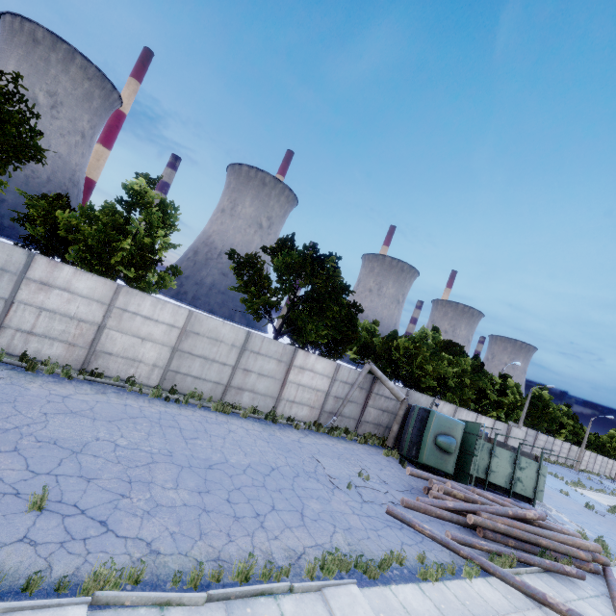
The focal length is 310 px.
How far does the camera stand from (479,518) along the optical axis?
11.4 meters

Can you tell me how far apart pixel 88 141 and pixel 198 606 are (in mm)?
100700

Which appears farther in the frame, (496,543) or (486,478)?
(486,478)

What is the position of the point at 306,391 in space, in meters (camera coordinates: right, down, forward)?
(-0.08, 4.61, 17.06)

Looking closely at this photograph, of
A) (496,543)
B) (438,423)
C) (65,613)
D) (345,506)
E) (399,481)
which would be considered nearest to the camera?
(65,613)

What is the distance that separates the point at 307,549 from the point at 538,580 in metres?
8.58

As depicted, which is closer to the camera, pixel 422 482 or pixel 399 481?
pixel 399 481

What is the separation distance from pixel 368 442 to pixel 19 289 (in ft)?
59.0

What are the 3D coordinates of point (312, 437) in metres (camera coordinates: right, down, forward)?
(0.21, 6.41, 15.24)

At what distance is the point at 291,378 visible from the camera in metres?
16.6

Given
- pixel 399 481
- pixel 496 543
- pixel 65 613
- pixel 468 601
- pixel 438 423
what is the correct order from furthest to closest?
pixel 438 423
pixel 399 481
pixel 496 543
pixel 468 601
pixel 65 613

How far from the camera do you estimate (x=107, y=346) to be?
12453 mm

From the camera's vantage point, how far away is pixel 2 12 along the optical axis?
64.9 meters

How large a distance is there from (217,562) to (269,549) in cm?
130

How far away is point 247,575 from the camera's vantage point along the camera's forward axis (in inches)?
223

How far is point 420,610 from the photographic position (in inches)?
263

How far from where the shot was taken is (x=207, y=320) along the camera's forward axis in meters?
14.2

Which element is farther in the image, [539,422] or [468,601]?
[539,422]

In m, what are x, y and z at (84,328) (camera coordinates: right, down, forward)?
(-8.75, 0.81, 12.04)

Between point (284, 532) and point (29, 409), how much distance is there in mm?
7516

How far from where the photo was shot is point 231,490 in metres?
8.30

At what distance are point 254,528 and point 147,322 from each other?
30.3ft

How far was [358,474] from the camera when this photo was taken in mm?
12578
